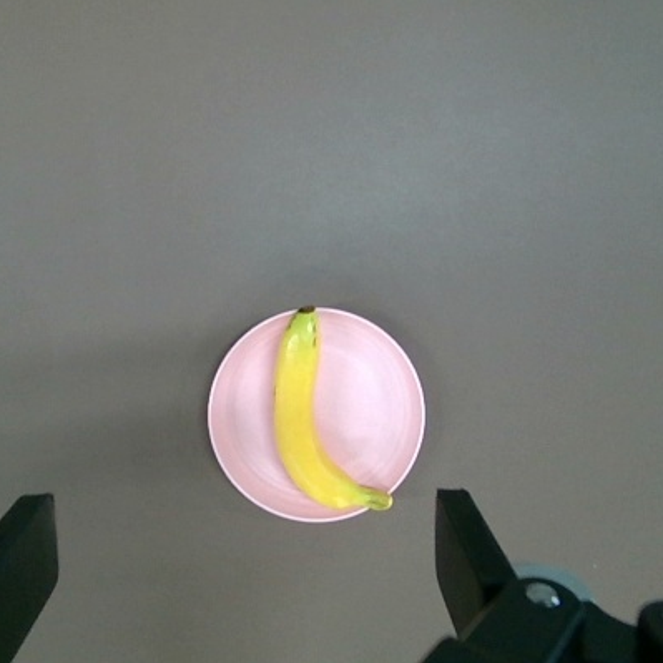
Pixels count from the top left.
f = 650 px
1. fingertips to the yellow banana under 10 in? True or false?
false
